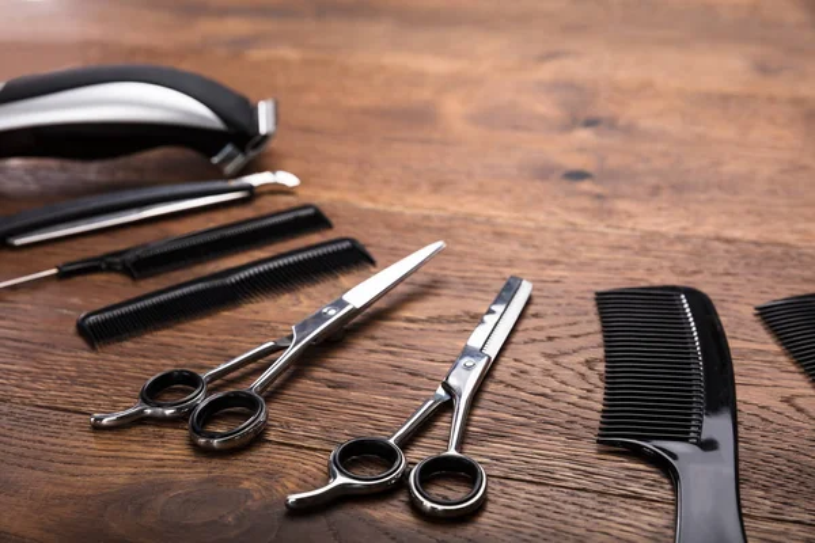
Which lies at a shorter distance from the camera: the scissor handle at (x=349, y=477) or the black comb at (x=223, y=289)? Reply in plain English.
The scissor handle is closest.
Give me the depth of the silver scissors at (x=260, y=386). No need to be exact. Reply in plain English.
I'd say 54cm.
